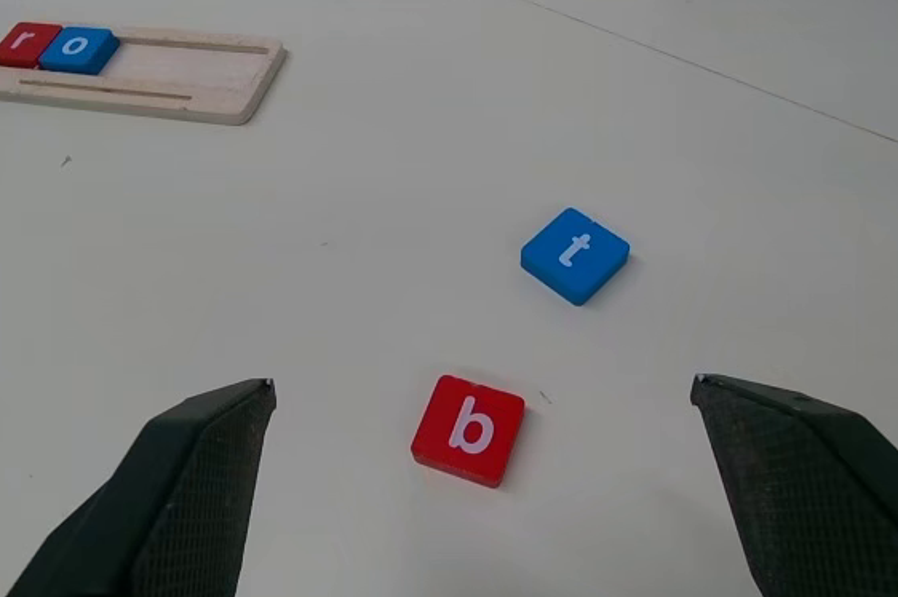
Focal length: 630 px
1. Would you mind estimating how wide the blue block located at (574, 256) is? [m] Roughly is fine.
Approx. 0.03 meters.
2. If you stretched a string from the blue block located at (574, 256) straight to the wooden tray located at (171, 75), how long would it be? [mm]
Approx. 244 millimeters.
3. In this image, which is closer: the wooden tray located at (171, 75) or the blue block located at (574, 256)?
The blue block.
